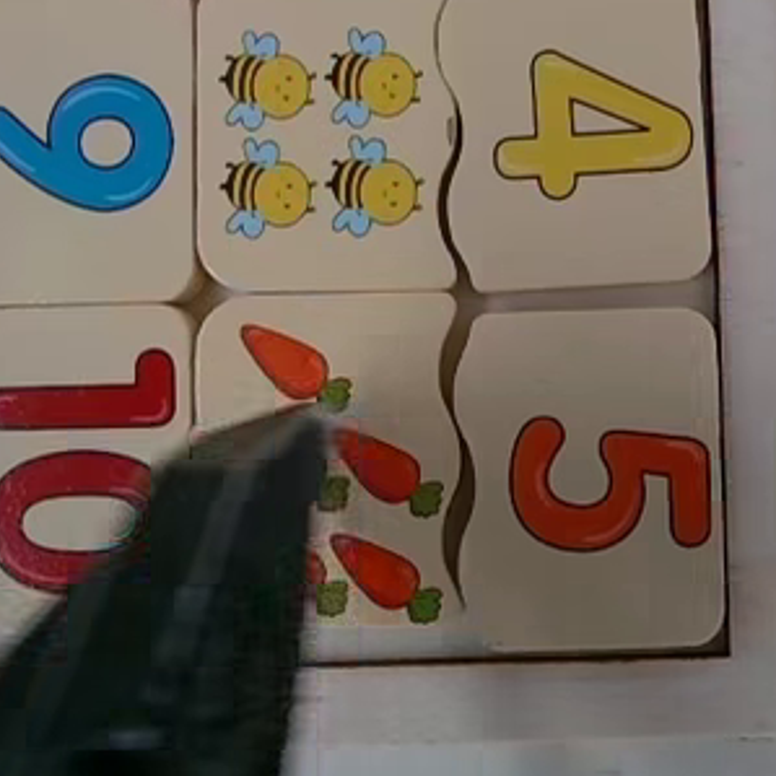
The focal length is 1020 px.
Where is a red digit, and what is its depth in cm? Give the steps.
Pixel: (567, 525)
Edge pixels: (609, 434), (609, 546)
Apparent span = 546 - 434 = 112 px
True span ≈ 1.2 cm
Distance = focal length × true span / apparent span = 1020 × 1.2 / 112 = 10.9 cm
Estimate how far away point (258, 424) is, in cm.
10.5
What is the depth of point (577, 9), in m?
0.109
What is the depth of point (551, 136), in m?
0.110
